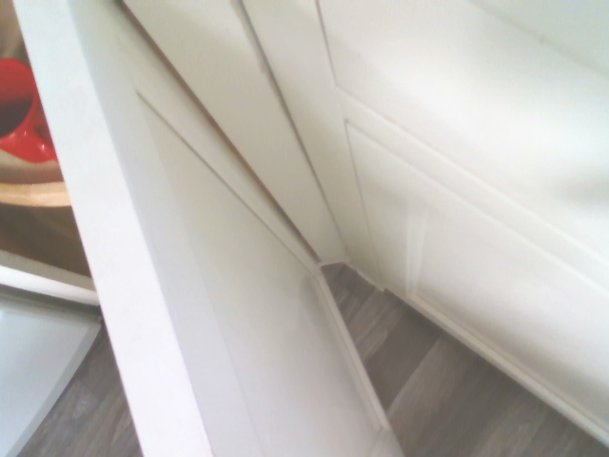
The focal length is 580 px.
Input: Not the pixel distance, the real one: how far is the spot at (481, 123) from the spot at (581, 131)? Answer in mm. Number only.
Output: 46
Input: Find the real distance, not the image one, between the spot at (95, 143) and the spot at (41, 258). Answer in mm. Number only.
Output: 844
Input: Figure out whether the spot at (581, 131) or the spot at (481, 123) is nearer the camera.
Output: spot at (581, 131)
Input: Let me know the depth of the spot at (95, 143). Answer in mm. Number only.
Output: 196
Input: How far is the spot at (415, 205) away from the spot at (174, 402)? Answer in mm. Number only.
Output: 265
